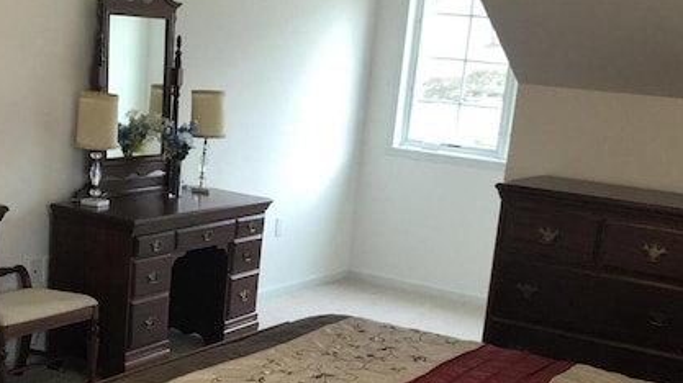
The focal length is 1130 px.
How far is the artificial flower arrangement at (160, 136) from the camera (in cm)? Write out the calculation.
Edges: (118, 134), (193, 138)
True size: about 35.0 cm
Size in the image = sqrt((193 - 118)^2 + (138 - 134)^2) = 75 px
Depth = focal length * true size / size in the image = 1130 * 35.0 / 75 = 527.3 cm
